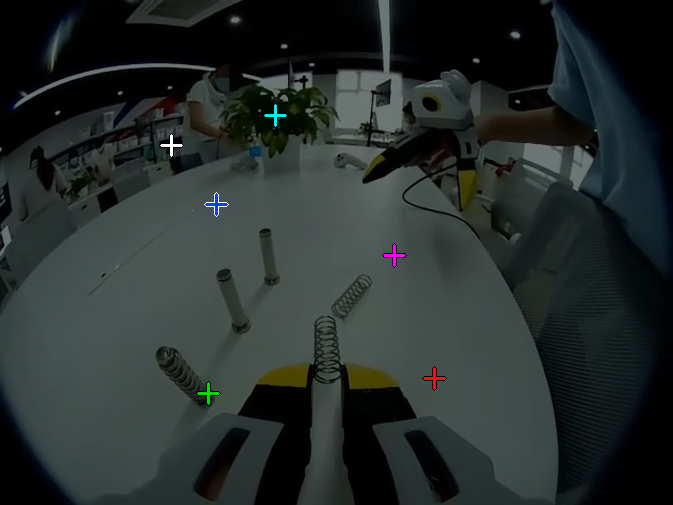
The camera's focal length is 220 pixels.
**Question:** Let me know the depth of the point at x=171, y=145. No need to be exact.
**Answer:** 382 centimetres

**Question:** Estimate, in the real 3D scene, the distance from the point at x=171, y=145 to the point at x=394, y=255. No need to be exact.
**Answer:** 604 centimetres

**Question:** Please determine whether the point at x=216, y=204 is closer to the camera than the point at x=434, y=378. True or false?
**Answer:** false

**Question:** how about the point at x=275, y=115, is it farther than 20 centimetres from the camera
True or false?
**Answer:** true

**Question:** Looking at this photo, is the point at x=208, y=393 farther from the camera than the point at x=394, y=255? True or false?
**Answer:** false

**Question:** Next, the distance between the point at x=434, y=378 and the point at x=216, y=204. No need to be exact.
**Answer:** 50 centimetres

